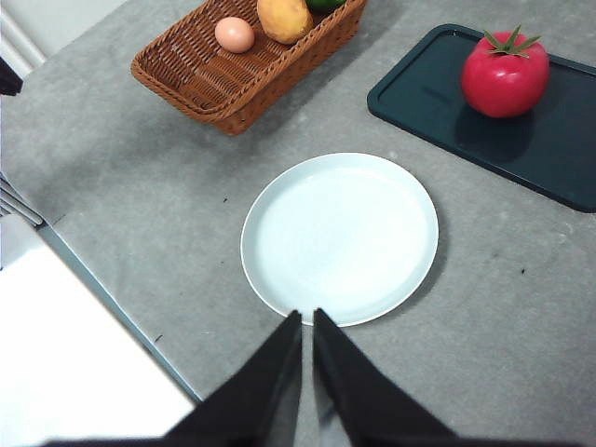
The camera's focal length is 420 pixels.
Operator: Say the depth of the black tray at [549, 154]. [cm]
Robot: Depth: 39.8 centimetres.
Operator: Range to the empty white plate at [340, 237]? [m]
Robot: Approximately 0.402 metres.
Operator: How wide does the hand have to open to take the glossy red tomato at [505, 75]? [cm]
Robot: Approximately 7.7 centimetres.
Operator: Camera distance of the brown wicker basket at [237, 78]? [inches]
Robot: It's roughly 21.8 inches from the lens.
